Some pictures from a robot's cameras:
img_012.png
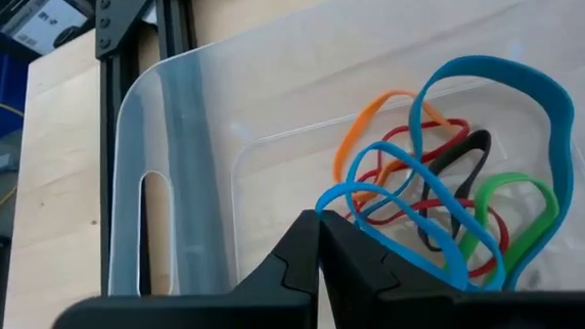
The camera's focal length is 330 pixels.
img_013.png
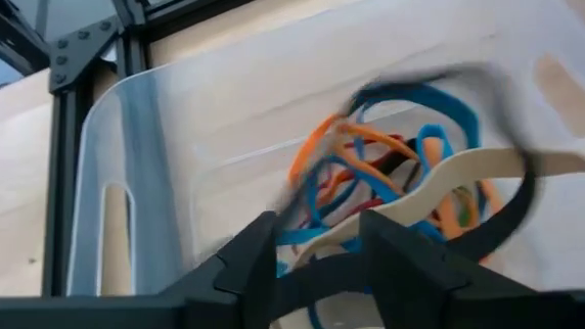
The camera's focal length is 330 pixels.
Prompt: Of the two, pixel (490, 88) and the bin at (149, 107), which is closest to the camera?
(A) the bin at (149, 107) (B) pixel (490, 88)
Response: B

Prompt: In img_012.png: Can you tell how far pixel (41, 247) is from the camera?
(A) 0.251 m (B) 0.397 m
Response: A

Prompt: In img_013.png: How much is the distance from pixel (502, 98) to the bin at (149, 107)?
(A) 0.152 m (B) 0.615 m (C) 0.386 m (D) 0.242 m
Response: D

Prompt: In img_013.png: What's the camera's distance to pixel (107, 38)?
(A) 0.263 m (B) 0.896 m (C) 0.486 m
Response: A

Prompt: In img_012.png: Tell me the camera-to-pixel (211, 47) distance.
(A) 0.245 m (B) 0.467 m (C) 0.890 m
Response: A

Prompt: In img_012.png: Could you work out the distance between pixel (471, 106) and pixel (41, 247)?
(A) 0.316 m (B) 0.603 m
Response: A

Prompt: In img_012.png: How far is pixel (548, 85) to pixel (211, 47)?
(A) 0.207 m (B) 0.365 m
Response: A

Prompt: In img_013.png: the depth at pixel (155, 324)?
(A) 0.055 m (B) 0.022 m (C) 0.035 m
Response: C

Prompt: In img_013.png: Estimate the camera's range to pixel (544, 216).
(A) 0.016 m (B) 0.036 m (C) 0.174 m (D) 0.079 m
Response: C

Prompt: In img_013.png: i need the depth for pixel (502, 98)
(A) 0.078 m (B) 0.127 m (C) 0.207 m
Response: C

